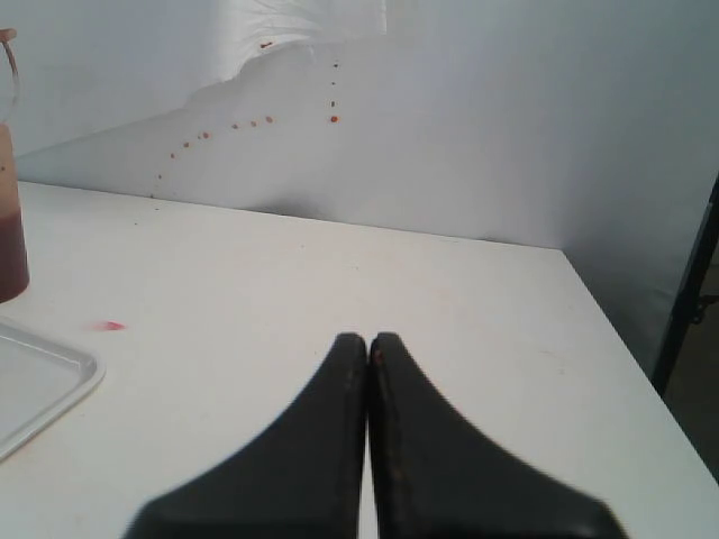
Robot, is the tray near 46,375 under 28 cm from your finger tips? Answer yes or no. no
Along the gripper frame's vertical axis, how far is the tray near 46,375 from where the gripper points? down: 15.7 cm
